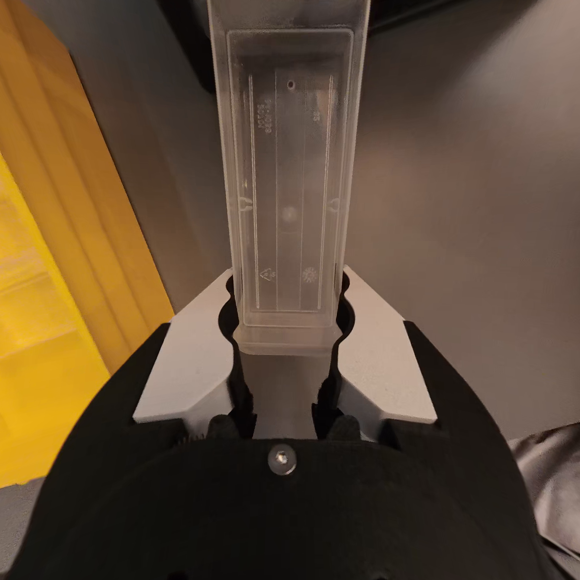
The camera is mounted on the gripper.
* **the surface at [270, 517]/the surface at [247, 358] closer to camera:** the surface at [270, 517]
* **camera-to-surface at [464, 227] distance:** 19.8 cm
* **the surface at [126, 189] or the surface at [552, 414] farther away:** the surface at [552, 414]
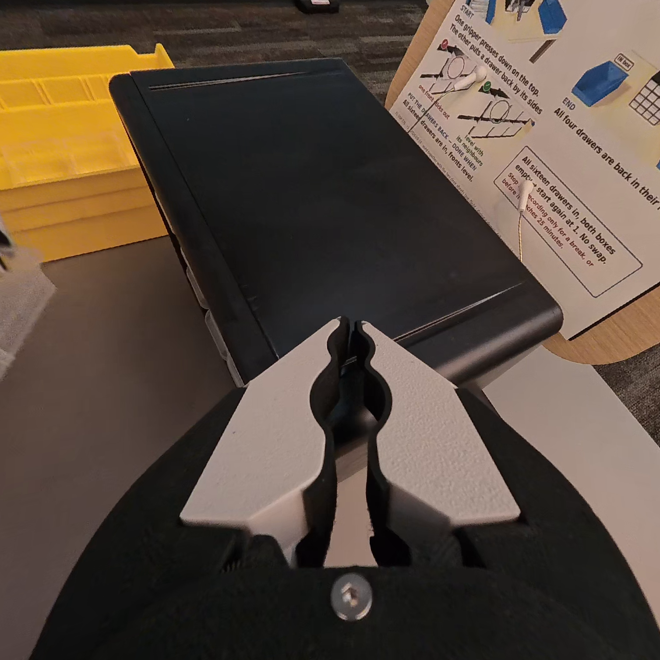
* **the surface at [520, 224]/the surface at [194, 538] closer to camera:** the surface at [194, 538]
* **camera-to-surface at [391, 289] distance:** 17.3 cm
* **the surface at [199, 415] or the surface at [114, 91] farther away:** the surface at [199, 415]
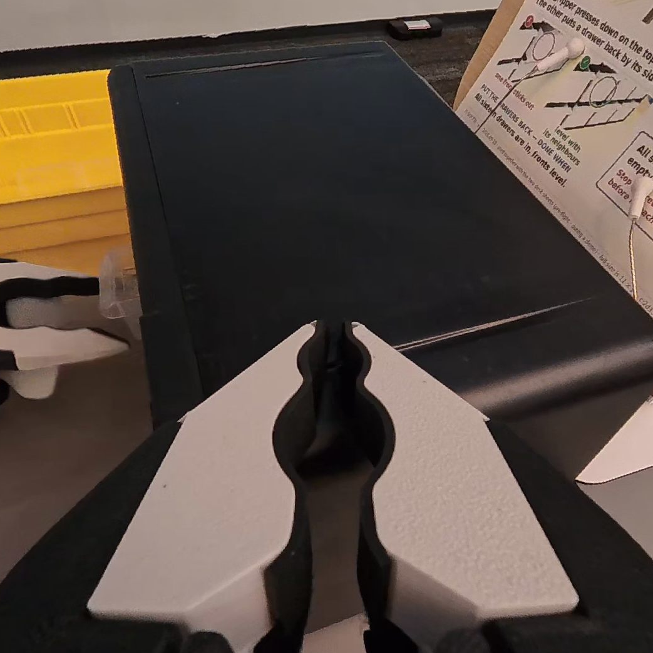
* **the surface at [63, 355]/the surface at [518, 258] closer to camera:** the surface at [518, 258]
* **camera-to-surface at [211, 588] distance:** 6.4 cm
* **the surface at [357, 645] or the surface at [228, 267] farther away:** the surface at [357, 645]
